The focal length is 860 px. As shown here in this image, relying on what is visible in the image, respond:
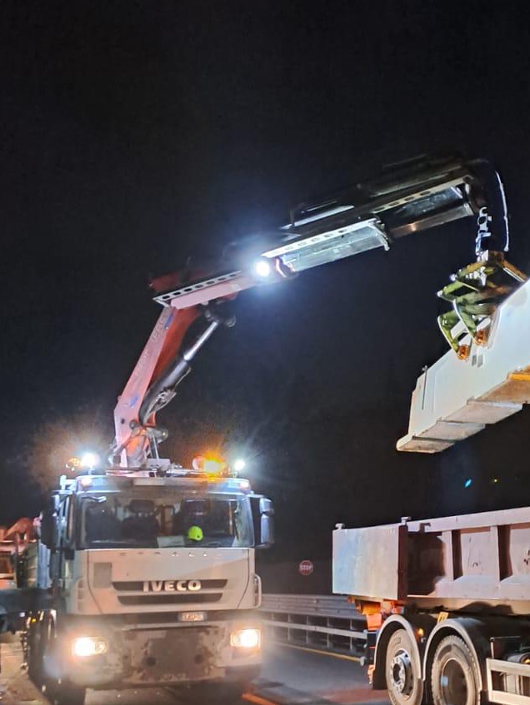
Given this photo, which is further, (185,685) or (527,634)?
(185,685)

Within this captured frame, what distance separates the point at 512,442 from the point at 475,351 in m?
21.8

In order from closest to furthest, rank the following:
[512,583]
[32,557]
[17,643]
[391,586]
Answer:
[512,583], [391,586], [32,557], [17,643]

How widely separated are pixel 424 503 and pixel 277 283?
27.0 m

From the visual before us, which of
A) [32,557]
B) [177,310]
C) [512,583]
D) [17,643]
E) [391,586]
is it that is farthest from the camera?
[17,643]

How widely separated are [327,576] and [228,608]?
2003cm

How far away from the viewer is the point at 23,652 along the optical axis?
61.4 ft

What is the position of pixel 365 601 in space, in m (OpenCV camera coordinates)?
(1.32, 3.29, 11.05)

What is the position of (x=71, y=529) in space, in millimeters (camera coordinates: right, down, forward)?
(-2368, 2192, 10644)

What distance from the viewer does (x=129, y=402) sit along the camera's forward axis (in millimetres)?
13413

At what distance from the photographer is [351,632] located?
17.1 m

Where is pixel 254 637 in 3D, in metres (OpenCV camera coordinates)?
(-0.14, 3.52, 10.36)

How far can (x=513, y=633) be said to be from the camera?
322 inches

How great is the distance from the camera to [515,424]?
89.2 ft

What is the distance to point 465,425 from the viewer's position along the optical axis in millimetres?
8161

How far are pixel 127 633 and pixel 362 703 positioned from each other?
3174mm

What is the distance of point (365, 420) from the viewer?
39915 mm

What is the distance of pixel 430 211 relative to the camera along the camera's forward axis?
29.1ft

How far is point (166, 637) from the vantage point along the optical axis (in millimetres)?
10006

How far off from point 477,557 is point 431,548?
3.62 ft

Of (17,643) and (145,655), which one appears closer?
(145,655)

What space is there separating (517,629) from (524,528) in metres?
1.21

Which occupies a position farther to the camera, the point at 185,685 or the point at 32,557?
the point at 32,557
